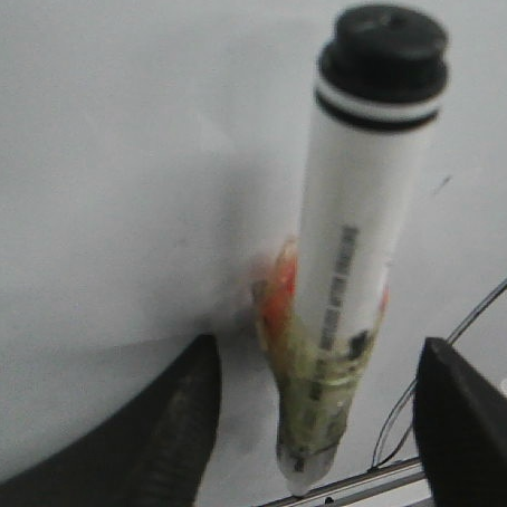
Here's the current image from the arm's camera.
Would lifting the marker seen at (382, 74) straight up in the picture leave it on the right side of the image? yes
Someone directly behind the camera, looking where it looks, wants to face the marker seen at (382, 74). Should they turn left or right? right
